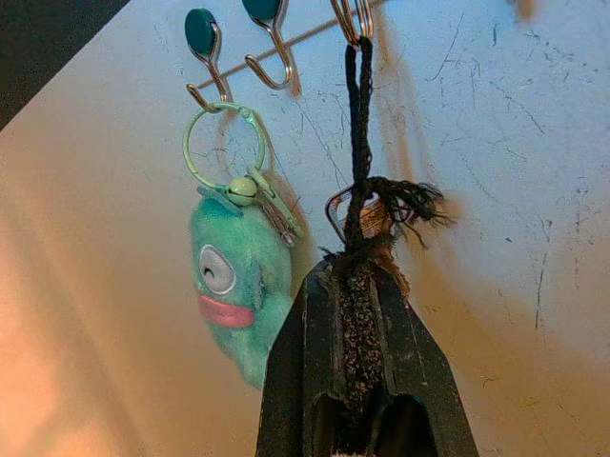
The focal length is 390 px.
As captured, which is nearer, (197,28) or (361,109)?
(361,109)

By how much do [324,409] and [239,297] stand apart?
0.346 ft

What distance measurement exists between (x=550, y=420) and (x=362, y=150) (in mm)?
123

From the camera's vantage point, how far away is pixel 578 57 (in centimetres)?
9.9

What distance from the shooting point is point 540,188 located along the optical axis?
0.116 m

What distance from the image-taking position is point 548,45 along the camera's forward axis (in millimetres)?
102

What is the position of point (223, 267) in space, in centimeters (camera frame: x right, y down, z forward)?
(-3.6, 1.9, 16.8)

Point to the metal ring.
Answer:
(335,212)

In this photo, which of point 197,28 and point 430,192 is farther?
point 197,28

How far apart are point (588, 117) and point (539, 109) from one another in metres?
0.012

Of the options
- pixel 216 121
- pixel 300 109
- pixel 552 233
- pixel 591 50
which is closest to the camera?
pixel 591 50

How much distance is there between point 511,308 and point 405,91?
0.276 ft

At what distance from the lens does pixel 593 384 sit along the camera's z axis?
128 millimetres

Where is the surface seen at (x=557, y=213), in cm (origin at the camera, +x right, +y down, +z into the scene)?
(7.5, -0.3, 11.6)

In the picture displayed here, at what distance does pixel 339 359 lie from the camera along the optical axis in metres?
0.070

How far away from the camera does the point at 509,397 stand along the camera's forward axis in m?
0.149

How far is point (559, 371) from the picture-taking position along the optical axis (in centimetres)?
13.3

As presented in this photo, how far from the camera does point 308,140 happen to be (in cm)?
16.2
